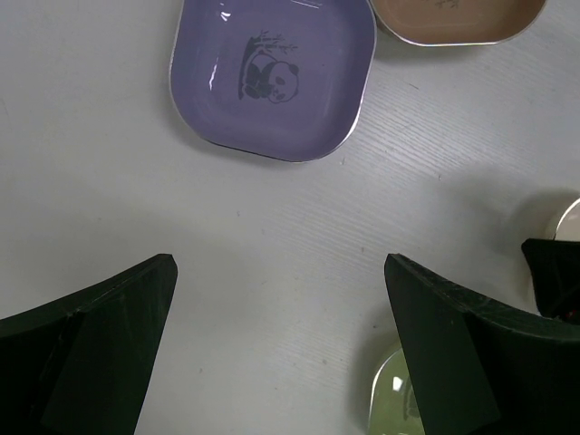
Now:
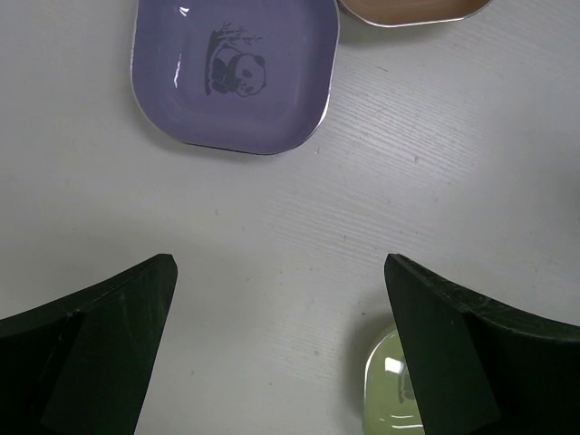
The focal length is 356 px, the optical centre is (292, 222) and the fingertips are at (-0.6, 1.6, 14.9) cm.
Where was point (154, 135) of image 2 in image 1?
[184, 133]
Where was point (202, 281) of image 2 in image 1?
[214, 279]
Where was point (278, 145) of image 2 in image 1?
[305, 153]
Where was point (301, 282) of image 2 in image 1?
[315, 289]
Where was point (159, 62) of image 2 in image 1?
[197, 63]
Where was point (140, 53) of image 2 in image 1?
[180, 53]
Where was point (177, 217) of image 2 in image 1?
[197, 215]
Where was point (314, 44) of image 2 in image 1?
[349, 57]
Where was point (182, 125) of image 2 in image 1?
[213, 126]
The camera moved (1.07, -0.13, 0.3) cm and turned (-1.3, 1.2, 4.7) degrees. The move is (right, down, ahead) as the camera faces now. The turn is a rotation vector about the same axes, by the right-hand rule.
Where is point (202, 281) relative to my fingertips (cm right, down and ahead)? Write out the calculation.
In image 1: (214, 279)
Lens distortion: small
Corrected for the turn = (214, 279) rotated by (1.3, -1.2, -4.7) degrees = (211, 278)
Shift in x = 211 − 202 = 9 px, too small to triangulate
Estimated depth ≈ 30.6 cm
Right of the camera = (x − centre x) × depth ÷ focal length = (202 − 292) × 30.6 ÷ 356 = -7.7 cm
Down from the camera = (y − centre y) × depth ÷ focal length = (281 − 222) × 30.6 ÷ 356 = 5.1 cm
From the fingertips = (right, down, depth) − fingertips = (-7.7, 5.1, 30.6) − (-0.6, 1.6, 14.9) = (-7.1, 3.5, 15.7) cm
Would closing now pinch that exact spot? no
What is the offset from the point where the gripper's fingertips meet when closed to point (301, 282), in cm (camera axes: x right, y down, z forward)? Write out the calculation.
In image 1: (315, 289)
Lens distortion: small
Corrected for the turn = (315, 289) rotated by (1.3, -1.2, -4.7) degrees = (313, 279)
Shift in x = 313 − 301 = 12 px
Pixels from centre = 313 − 292 = 21 px
Depth = (focal length × move right − pixels from centre × move ahead) ÷ shift = (356 × 1.07 − 21 × 0.3) ÷ 12 = (380.92 − 6.3) ÷ 12 = 374.62 ÷ 12 = 31.2 cm
Right of the camera = (x − centre x) × depth ÷ focal length = (301 − 292) × 31.2 ÷ 356 = 0.8 cm
Down from the camera = (y − centre y) × depth ÷ focal length = (282 − 222) × 31.2 ÷ 356 = 5.3 cm
From the fingertips = (right, down, depth) − fingertips = (0.8, 5.3, 31.2) − (-0.6, 1.6, 14.9) = (1.4, 3.7, 16.3) cm
Would closing now pinch that exact spot? no
